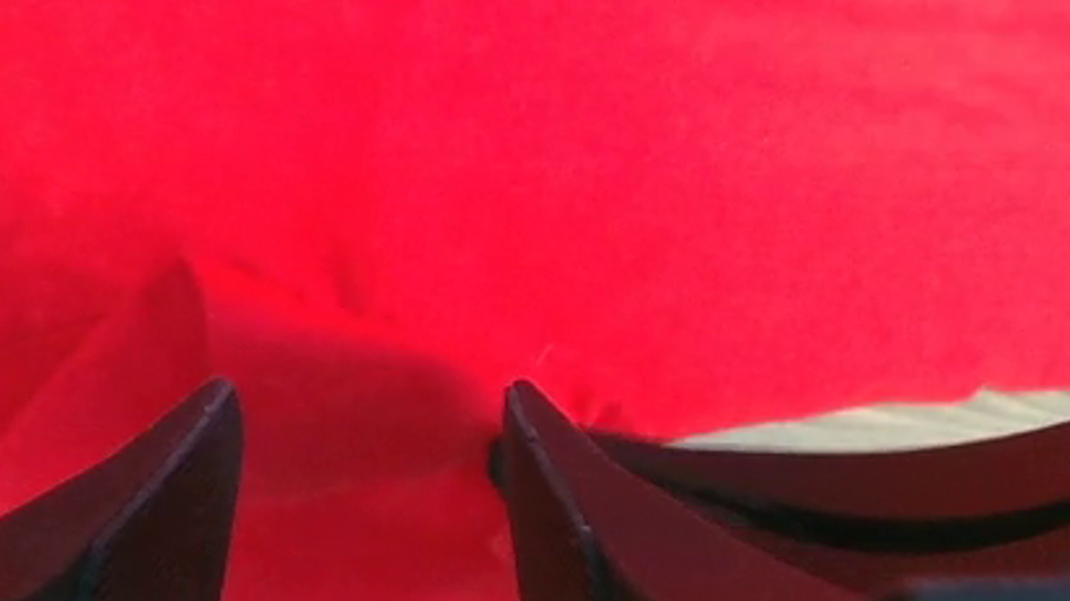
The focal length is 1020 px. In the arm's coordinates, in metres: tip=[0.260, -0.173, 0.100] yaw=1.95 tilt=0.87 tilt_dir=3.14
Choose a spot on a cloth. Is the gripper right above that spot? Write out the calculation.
Cloth: at (687, 34)
Spot straight below the gripper: (311, 378)
Offset right in the image: about 0.124 m
Offset up in the image: about 0.072 m
Image right, in the arm's axes = (cos(yaw), sin(yaw)) = (cos(1.95), sin(1.95)) = (-0.370, 0.929)
Image up, in the arm's axes = (-sin(yaw), cos(yaw)) = (-0.929, -0.370)
Move = offset right * image right + offset up * image up = 0.124 * (-0.370, 0.929) + 0.072 * (-0.929, -0.370) = (-0.113, 0.089) m
New position = tip + move = (0.260, -0.173) + (-0.113, 0.089) = (0.147, -0.084) m
Distance to move = sqrt((-0.113)^2 + 0.089^2) = 0.144 m
Lined up (within 0.02 m)? 0.144 >= 0.02, so no
